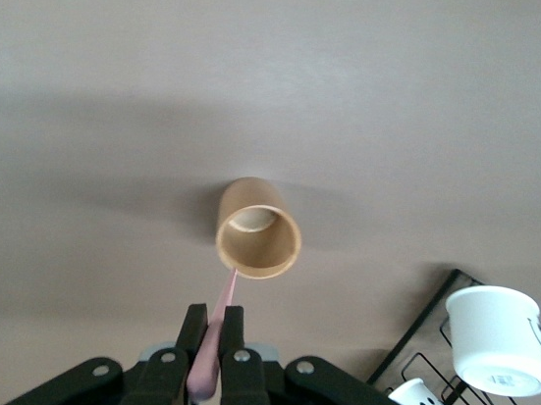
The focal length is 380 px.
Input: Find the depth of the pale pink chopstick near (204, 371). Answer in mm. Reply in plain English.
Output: In camera coordinates, the pale pink chopstick near (204, 371) has a depth of 116 mm.
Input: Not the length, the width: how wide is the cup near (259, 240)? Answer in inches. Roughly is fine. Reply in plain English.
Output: The span of the cup near (259, 240) from edge to edge is 3 in.
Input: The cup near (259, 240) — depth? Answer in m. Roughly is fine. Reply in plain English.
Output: Measured from the camera, the cup near (259, 240) is 0.46 m away.
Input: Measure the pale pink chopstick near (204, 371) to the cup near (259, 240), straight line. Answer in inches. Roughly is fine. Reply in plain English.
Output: Between the pale pink chopstick near (204, 371) and the cup near (259, 240), the distance is 14 in.
